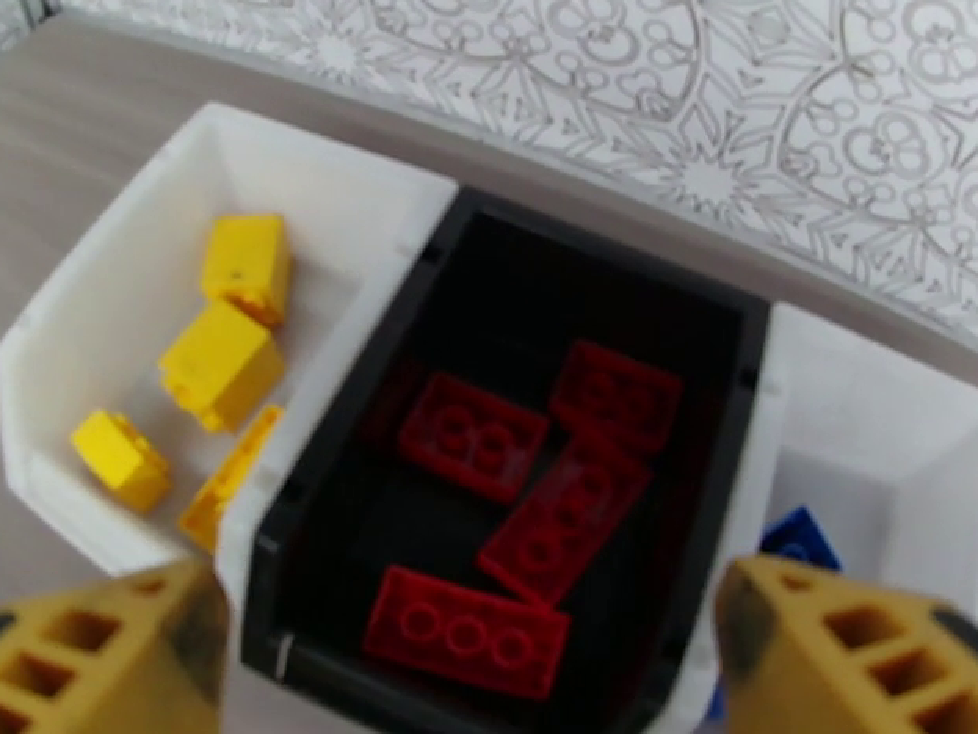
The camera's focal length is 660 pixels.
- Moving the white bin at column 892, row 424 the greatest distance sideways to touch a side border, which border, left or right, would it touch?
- left
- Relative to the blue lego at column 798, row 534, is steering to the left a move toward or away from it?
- away from
